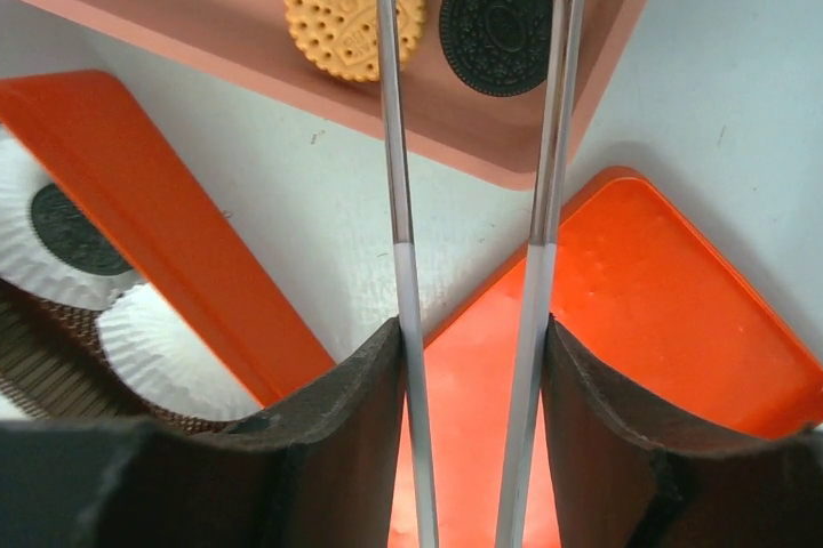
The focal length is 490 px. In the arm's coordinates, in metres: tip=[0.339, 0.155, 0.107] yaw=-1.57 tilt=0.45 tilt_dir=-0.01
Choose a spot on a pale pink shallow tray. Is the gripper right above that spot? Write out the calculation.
Pale pink shallow tray: at (473, 130)
Going straight down, the gripper lands at: (474, 225)
Error right in the picture ≈ -0.001 m
Error up in the picture ≈ 0.047 m
Picture right, in the arm's axes = (cos(yaw), sin(yaw)) = (cos(-1.57), sin(-1.57)) = (0.001, -1.000)
Picture up, in the arm's axes = (-sin(yaw), cos(yaw)) = (1.000, 0.001)
Move = error right × picture right + error up × picture up = -0.001 × (0.001, -1.000) + 0.047 × (1.000, 0.001) = (0.047, 0.001) m
New position = tip + move = (0.339, 0.155) + (0.047, 0.001) = (0.386, 0.156) m
Distance to move = √(0.047² + 0.001²) = 0.047 m
Lined up (within 0.02 m)? 0.047 ≥ 0.02, so no
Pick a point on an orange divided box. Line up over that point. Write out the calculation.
Orange divided box: at (665, 313)
Going straight down, the gripper lands at: (474, 225)
Error right in the picture ≈ 0.100 m
Error up in the picture ≈ -0.050 m
Picture right, in the arm's axes = (cos(yaw), sin(yaw)) = (cos(-1.57), sin(-1.57)) = (0.001, -1.000)
Picture up, in the arm's axes = (-sin(yaw), cos(yaw)) = (1.000, 0.001)
Move = error right × picture right + error up × picture up = 0.100 × (0.001, -1.000) + (-0.050) × (1.000, 0.001) = (-0.050, -0.100) m
New position = tip + move = (0.339, 0.155) + (-0.050, -0.100) = (0.289, 0.055) m
Distance to move = √((-0.050)² + (-0.100)²) = 0.112 m
Lined up before the move (within 0.02 m)? 0.112 ≥ 0.02, so no
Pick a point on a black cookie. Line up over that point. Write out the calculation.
Black cookie: at (70, 236)
Going straight down, the gripper lands at: (474, 225)
Error right in the picture ≈ -0.178 m
Error up in the picture ≈ 0.001 m
Picture right, in the arm's axes = (cos(yaw), sin(yaw)) = (cos(-1.57), sin(-1.57)) = (0.001, -1.000)
Picture up, in the arm's axes = (-sin(yaw), cos(yaw)) = (1.000, 0.001)
Move = error right × picture right + error up × picture up = -0.178 × (0.001, -1.000) + 0.001 × (1.000, 0.001) = (0.001, 0.178) m
New position = tip + move = (0.339, 0.155) + (0.001, 0.178) = (0.340, 0.333) m
Distance to move = √(0.001² + 0.178²) = 0.178 m
Lined up before the move (within 0.02 m)? 0.178 ≥ 0.02, so no
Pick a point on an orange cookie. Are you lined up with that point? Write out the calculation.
Orange cookie: at (332, 23)
Going straight down, the gripper lands at: (474, 225)
Error right in the picture ≈ -0.049 m
Error up in the picture ≈ 0.085 m
Picture right, in the arm's axes = (cos(yaw), sin(yaw)) = (cos(-1.57), sin(-1.57)) = (0.001, -1.000)
Picture up, in the arm's axes = (-sin(yaw), cos(yaw)) = (1.000, 0.001)
Move = error right × picture right + error up × picture up = -0.049 × (0.001, -1.000) + 0.085 × (1.000, 0.001) = (0.085, 0.049) m
New position = tip + move = (0.339, 0.155) + (0.085, 0.049) = (0.424, 0.204) m
Distance to move = √(0.085² + 0.049²) = 0.098 m
Lined up (within 0.02 m)? 0.098 ≥ 0.02, so no
